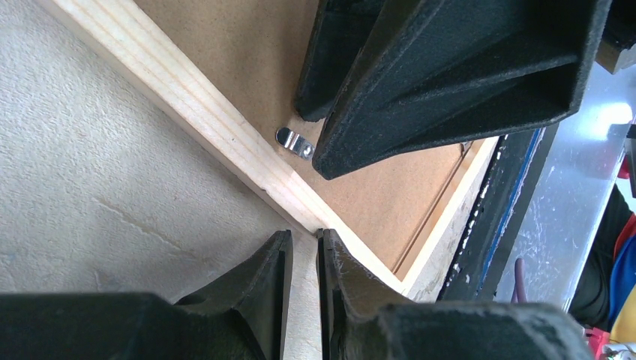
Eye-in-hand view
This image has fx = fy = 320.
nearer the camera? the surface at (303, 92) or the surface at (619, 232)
the surface at (303, 92)

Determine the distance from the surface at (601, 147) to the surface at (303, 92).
roughly 62.2 cm

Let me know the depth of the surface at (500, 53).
roughly 8.2 cm

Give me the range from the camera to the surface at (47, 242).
roughly 10.0 cm

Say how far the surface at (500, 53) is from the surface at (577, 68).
roughly 1.8 cm

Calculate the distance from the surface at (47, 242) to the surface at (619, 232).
roughly 125.8 cm

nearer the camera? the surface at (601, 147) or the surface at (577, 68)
the surface at (577, 68)

